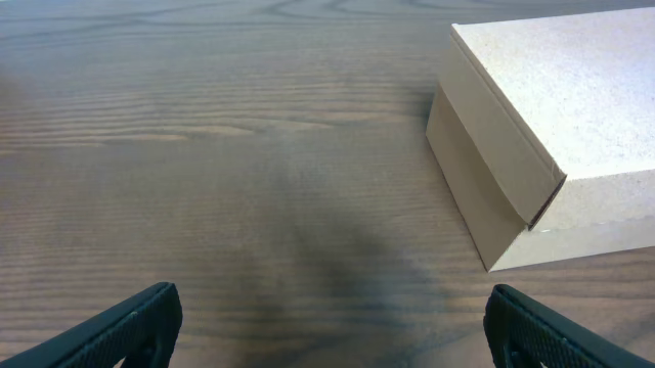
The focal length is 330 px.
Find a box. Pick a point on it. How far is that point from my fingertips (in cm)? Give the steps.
Where the fingertips would meet: pixel (326, 301), depth ~ 9.5 cm
Box: pixel (542, 123), depth ~ 15.6 cm
Forward = object depth - fingertip depth = 15.6 - 9.5 = 6.1 cm
Right of the fingertips ~ 10.2 cm
Down from the fingertips ~ -6.3 cm
Total distance = sqrt(forward**2 + right**2 + down**2) = sqrt(6.1**2 + 10.2**2 + (-6.3)**2) = 13.5 cm
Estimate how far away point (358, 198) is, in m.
0.26
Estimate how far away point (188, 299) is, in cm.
21.2
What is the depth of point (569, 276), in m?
0.21
